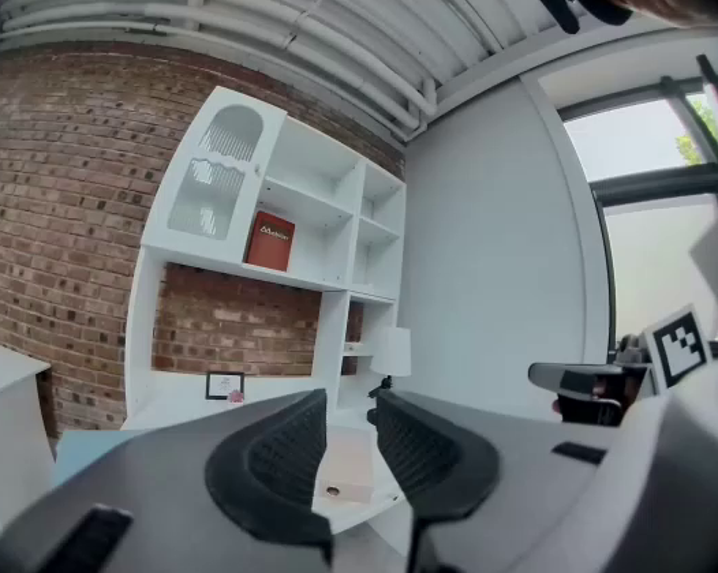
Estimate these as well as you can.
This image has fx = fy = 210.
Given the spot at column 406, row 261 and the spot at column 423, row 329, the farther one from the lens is the spot at column 406, row 261.
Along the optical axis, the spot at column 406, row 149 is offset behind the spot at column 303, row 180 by 0.67 m.
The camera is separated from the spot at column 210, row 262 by 0.57 m.
